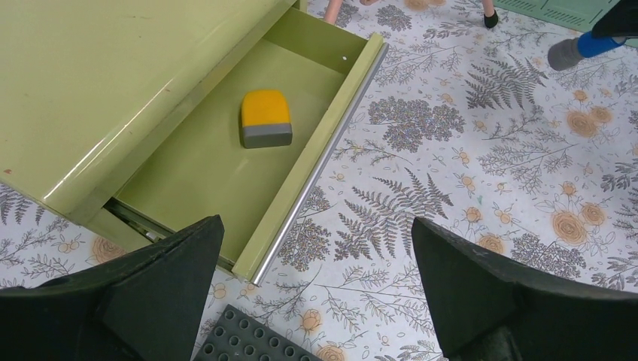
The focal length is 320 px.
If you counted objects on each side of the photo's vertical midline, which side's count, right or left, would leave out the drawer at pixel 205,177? Right
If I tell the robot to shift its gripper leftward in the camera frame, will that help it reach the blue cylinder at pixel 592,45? No
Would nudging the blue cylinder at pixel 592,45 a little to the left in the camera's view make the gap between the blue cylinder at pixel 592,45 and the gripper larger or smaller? Smaller
